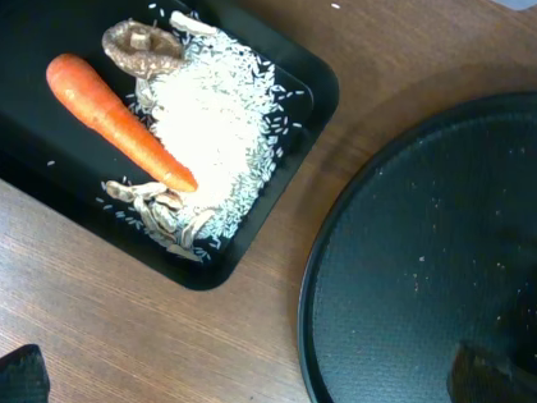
(1) With the gripper opened to 5.8 cm, will the carrot near (81, 90) fit between the fingers? True or false?
Solution: True.
(2) how long is the carrot near (81, 90) actually, not in the image
Answer in cm.
Solution: 12.7
(3) Looking at this photo, what's the depth of the carrot near (81, 90) (cm)?
Solution: 28.8
